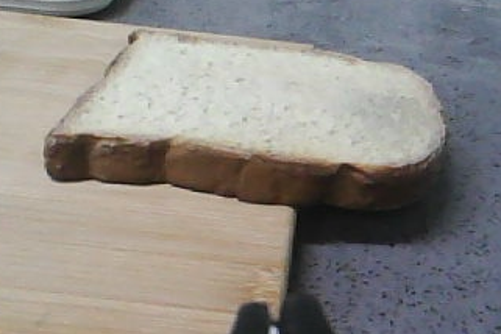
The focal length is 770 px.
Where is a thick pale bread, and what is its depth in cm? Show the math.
Location: (267, 122)
Edge pixels: (77, 101), (443, 142)
Apparent size = √((443 − 77)² + (142 − 101)²) = 368 px
Real size ≈ 13.6 cm
Depth = focal length × real size / apparent size = 770 × 13.6 / 368 = 28.5 cm
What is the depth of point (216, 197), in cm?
26.6
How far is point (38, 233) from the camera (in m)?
0.240
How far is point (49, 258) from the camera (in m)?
0.229
